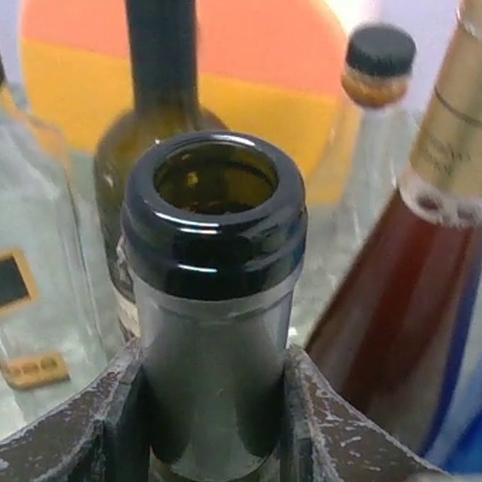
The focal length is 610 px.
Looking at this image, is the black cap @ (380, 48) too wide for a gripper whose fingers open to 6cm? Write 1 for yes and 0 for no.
0
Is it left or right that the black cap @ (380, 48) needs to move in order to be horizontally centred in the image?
left
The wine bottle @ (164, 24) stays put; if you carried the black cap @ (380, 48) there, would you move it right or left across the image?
left
